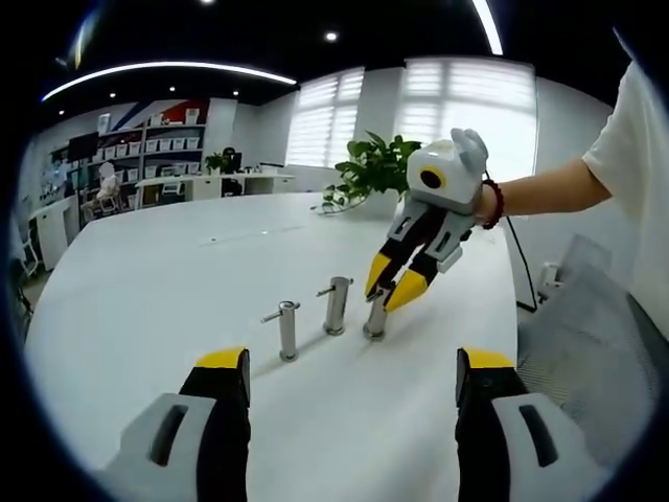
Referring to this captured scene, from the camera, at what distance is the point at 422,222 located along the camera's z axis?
0.237m

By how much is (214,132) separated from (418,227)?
18.645ft

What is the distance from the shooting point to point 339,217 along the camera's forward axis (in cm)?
81.1

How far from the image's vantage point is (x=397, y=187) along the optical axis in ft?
2.741

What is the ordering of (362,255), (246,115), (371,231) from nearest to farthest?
(362,255)
(371,231)
(246,115)

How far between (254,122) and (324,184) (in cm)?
327.6

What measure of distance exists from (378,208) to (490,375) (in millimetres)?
874

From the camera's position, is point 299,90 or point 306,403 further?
point 299,90

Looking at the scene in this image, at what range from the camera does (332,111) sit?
316.4 centimetres

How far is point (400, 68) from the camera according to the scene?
2181 mm

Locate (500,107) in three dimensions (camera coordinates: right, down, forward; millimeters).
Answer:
(1667, -1637, 1612)

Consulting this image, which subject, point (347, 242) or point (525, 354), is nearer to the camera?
point (525, 354)

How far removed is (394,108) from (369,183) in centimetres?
234.7

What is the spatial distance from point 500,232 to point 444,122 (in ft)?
5.417

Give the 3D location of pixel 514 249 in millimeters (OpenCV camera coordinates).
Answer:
(1723, -59, 1848)

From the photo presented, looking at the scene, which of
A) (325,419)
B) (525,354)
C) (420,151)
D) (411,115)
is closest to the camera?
(325,419)

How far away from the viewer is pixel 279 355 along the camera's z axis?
0.648ft

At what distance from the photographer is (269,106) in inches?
170.24

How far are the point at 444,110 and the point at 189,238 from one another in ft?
9.139

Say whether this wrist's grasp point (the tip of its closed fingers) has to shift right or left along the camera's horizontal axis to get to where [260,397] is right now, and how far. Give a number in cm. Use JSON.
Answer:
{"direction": "left", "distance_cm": 7.8}

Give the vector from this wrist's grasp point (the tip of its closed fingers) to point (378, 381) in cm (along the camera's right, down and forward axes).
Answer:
(2.5, 6.2, 7.1)

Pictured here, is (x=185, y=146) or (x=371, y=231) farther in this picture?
(x=185, y=146)

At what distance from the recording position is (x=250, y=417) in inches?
4.99

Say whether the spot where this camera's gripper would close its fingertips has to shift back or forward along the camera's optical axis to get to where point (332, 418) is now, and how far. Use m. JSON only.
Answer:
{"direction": "forward", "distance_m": 0.027}

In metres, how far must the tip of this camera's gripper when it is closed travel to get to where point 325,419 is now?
0.081

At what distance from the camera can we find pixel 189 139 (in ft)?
11.419

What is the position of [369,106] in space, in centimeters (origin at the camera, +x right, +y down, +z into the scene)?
(28.3, -211.5, 263.3)
